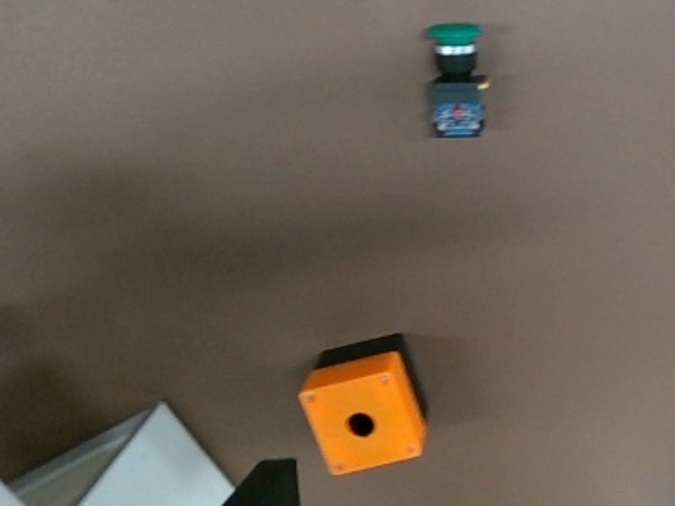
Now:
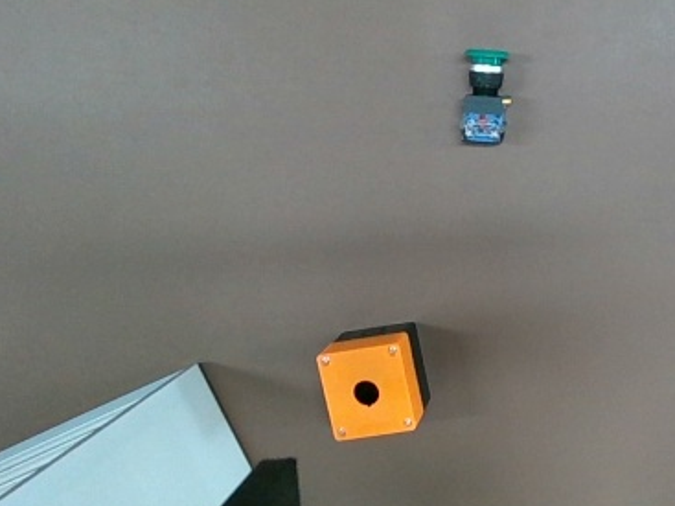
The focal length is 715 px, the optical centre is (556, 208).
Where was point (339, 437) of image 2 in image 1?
[336, 471]
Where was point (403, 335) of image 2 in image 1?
[393, 356]
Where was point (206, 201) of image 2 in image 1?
[142, 225]
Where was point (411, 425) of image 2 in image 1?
[415, 451]
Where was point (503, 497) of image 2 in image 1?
[515, 495]
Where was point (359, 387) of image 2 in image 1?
[352, 419]
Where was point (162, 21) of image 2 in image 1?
[46, 16]
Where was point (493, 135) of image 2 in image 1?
[472, 126]
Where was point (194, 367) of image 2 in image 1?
[160, 406]
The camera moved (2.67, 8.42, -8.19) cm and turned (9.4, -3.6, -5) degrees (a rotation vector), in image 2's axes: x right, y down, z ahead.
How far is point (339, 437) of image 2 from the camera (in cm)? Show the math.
In image 1: (336, 471)
Lens distortion: small
With the camera's turn undone = (336, 471) rotated by (-9.4, 3.6, 5) degrees = (341, 587)
Parallax in y = 587 − 437 = 150 px
Pixels from centre = 587 − 208 = 379 px
Depth = (focal length × move down − pixels from centre × move ahead) / parallax = (715 × 8.42 − 379 × (-8.19)) / 150 = (6020.3 − (-3104.01)) / 150 = 9124.31 / 150 = 60.8 cm
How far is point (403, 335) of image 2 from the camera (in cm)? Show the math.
In image 1: (393, 356)
Lens distortion: small
With the camera's turn undone = (393, 356) rotated by (-9.4, 3.6, 5) degrees = (415, 467)
Parallax in y = 467 − 335 = 132 px
Pixels from centre = 467 − 208 = 259 px
Depth = (focal length × move down − pixels from centre × move ahead) / parallax = (715 × 8.42 − 259 × (-8.19)) / 132 = (6020.3 − (-2121.21)) / 132 = 8141.51 / 132 = 61.7 cm
